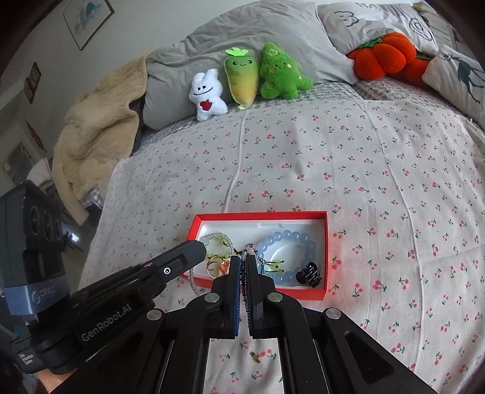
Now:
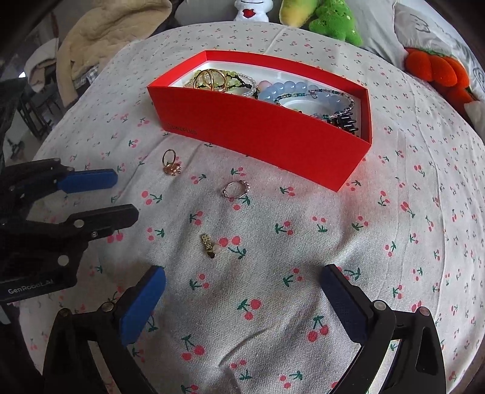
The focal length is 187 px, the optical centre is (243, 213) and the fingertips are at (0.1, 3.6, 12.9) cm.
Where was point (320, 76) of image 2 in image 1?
[288, 216]
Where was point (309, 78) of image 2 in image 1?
[281, 220]
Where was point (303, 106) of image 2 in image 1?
[284, 253]
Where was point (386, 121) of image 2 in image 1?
[355, 201]
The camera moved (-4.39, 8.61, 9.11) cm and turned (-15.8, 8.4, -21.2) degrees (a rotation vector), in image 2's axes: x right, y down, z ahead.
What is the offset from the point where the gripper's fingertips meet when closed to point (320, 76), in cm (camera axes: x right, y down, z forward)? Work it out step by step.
In image 1: (288, 216)
Lens distortion: too large to triangulate
Depth by eye ≈ 13.1 cm
Right of the camera ≈ 7.3 cm
Down from the camera ≈ -12.9 cm
From the fingertips = (right, down, depth) − fingertips = (7.3, -12.9, 13.1) − (0.1, 3.6, 12.9) = (7.2, -16.5, 0.2) cm
Is that point where the fingertips would close? no
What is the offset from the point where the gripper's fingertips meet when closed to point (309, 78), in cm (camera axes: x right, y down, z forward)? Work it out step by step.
In image 1: (281, 220)
Lens distortion: too large to triangulate
Depth by eye ≈ 13.7 cm
Right of the camera ≈ 6.3 cm
Down from the camera ≈ -12.9 cm
From the fingertips = (right, down, depth) − fingertips = (6.3, -12.9, 13.7) − (0.1, 3.6, 12.9) = (6.2, -16.5, 0.8) cm
Is that point where the fingertips would close? no
